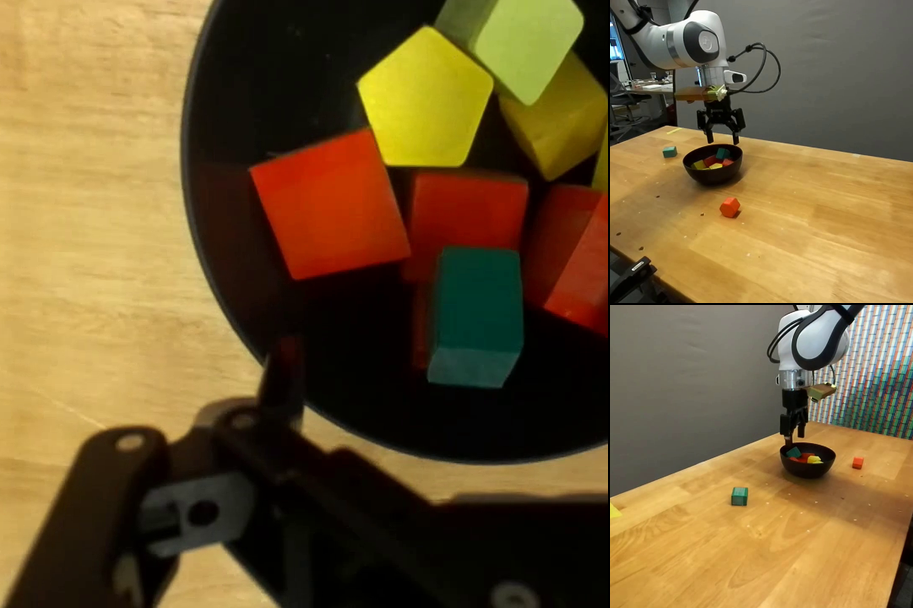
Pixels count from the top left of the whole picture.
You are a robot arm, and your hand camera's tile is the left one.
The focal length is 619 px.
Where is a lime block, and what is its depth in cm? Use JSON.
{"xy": [530, 41], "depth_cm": 17.4}
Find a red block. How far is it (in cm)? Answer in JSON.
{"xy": [469, 210], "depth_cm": 19.7}
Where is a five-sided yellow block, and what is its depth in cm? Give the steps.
Location: (425, 102)
Endpoints: (381, 157), (465, 54)
Apparent size = √((465 − 381)² + (157 − 54)²) = 133 px
Physical size ≈ 3.7 cm
Distance = focal length × physical size / apparent size = 619 × 3.7 / 133 = 17.2 cm
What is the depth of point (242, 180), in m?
0.190
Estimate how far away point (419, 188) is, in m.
0.194
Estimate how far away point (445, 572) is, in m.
0.071
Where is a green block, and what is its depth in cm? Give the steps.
Location: (475, 304)
Endpoints: (472, 386), (483, 248)
Apparent size = √((483 − 472)² + (386 − 248)²) = 138 px
Physical size ≈ 4.2 cm
Distance = focal length × physical size / apparent size = 619 × 4.2 / 138 = 18.8 cm
